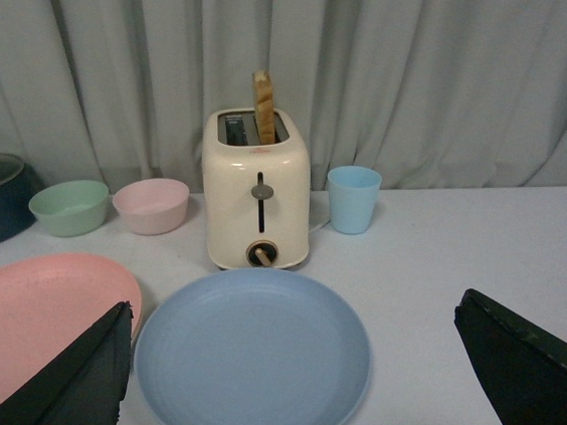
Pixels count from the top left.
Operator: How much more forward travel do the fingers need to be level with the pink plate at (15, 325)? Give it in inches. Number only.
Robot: 9.8
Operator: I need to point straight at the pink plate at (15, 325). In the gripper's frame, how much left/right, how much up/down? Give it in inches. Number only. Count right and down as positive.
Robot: -10.6, 10.3
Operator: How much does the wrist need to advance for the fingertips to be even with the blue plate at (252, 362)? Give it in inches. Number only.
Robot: 7.8
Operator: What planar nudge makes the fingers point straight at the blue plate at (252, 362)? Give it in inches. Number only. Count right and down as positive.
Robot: -0.1, 10.2
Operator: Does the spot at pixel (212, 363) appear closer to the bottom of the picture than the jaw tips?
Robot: yes
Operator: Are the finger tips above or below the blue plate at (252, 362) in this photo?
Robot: above
